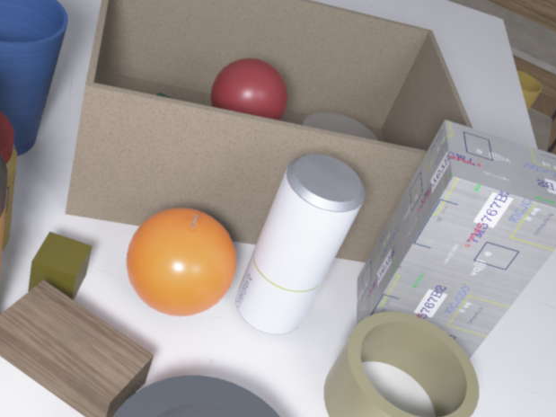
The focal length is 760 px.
Guess how far the point at (318, 28) is from the lens. I need it in m. Format: JSON
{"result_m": 0.707}
Guess how far the box near (468, 234) is from the lens. I need it in m. Format: JSON
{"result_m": 0.499}
What's farther from the viewpoint: the point at (91, 369) or the point at (401, 199)? Format: JSON
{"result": "point at (401, 199)"}
